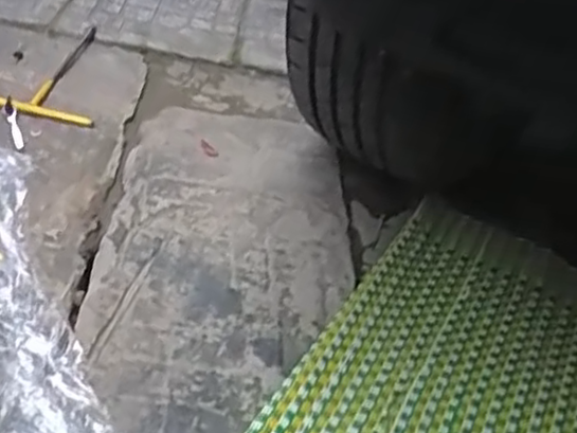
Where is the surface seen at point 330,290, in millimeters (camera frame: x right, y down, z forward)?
(43, 77, 815)

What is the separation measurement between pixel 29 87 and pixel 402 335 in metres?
0.597

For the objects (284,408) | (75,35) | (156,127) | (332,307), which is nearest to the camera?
(284,408)

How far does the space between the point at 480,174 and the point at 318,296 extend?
0.217 metres

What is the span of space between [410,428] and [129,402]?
0.246 meters

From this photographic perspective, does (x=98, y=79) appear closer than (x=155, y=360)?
No

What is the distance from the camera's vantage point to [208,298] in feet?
2.525

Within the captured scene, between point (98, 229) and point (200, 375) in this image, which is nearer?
point (200, 375)

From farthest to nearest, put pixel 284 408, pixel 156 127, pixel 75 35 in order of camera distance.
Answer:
1. pixel 75 35
2. pixel 156 127
3. pixel 284 408

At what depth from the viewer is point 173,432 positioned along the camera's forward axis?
0.638 m

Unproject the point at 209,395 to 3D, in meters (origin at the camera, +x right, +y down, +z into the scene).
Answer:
(-0.070, 0.157, 0.673)

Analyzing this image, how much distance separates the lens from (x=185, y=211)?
87.0 centimetres

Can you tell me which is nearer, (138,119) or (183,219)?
(183,219)

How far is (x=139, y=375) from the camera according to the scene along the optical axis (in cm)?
67.3

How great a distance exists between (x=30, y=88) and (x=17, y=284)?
0.407 metres

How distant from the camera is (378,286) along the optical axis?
811mm

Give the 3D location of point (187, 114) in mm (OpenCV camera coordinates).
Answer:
(-141, -142, 1054)

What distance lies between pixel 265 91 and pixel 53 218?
0.425 metres

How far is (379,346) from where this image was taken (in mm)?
761

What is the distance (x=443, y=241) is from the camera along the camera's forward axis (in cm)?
89.8

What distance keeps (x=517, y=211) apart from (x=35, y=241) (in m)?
0.533

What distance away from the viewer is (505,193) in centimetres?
87.4

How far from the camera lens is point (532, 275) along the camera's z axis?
886mm
